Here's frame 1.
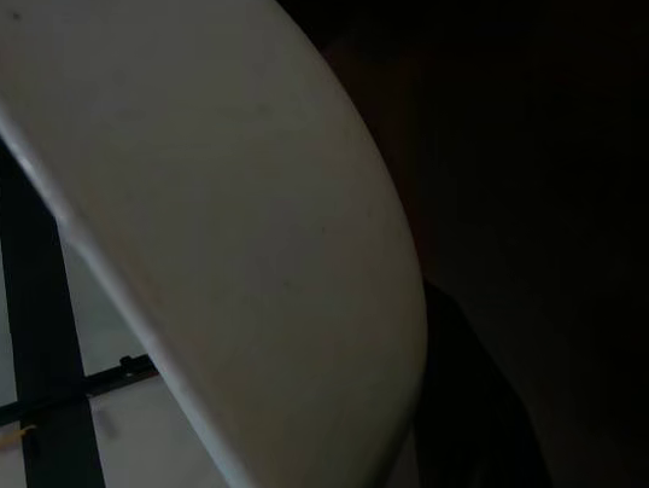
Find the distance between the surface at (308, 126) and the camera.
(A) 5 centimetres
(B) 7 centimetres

B

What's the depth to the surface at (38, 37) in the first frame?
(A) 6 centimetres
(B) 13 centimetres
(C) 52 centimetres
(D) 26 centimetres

A

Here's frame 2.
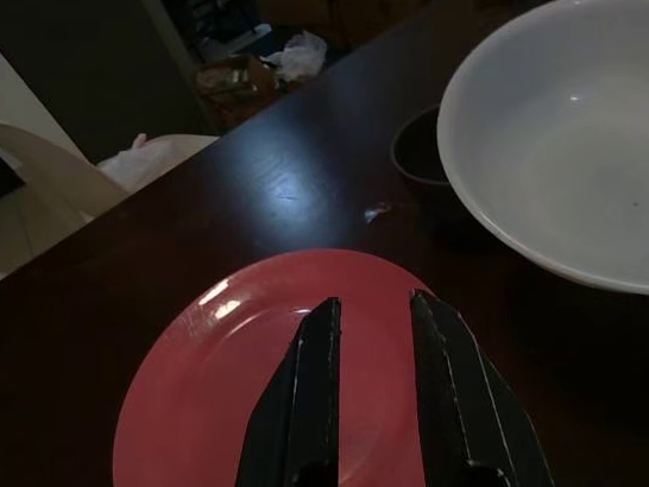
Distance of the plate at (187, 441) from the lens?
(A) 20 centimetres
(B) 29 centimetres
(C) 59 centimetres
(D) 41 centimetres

B

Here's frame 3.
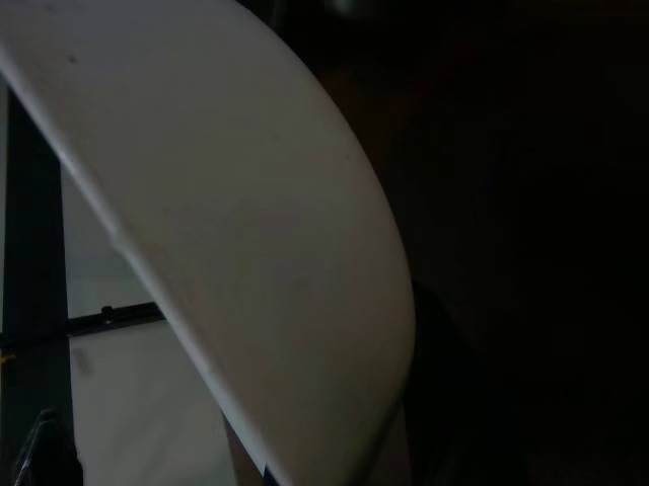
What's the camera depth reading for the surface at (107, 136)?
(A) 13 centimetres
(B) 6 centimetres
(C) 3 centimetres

B

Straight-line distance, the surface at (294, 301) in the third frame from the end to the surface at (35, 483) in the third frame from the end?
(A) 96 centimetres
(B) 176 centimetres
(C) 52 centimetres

A

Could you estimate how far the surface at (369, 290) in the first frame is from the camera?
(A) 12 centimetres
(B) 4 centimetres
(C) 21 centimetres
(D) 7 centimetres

D

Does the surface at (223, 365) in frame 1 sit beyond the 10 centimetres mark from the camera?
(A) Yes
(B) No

B

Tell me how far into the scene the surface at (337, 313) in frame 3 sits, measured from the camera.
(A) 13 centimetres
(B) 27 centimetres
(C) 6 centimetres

C

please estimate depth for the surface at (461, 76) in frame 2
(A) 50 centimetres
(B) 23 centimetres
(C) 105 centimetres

B

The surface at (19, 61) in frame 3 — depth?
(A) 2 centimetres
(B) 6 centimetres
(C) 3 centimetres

B

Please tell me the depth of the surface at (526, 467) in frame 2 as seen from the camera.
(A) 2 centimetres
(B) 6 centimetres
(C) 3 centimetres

B

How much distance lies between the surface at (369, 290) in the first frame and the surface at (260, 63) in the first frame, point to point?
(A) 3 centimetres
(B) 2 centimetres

A

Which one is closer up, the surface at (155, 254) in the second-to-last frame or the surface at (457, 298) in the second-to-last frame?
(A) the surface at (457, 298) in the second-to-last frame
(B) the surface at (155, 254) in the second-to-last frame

A

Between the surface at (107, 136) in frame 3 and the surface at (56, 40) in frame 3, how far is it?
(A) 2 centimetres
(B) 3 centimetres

A

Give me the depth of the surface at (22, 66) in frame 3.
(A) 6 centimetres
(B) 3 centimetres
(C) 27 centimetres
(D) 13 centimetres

A

